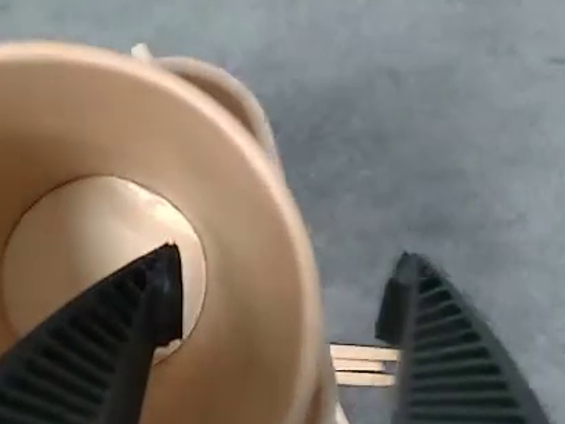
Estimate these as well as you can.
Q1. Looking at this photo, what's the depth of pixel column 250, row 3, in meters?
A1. 0.267 meters, roughly.

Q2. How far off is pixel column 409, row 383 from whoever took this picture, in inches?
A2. Somewhere near 3.8 inches.

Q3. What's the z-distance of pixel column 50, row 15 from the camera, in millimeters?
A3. Close to 249 millimeters.

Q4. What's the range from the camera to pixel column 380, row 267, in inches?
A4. Its depth is about 10.9 inches.

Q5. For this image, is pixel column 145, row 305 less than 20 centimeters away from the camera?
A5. Yes

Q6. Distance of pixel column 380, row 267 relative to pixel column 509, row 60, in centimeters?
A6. 11.5 centimeters or so.

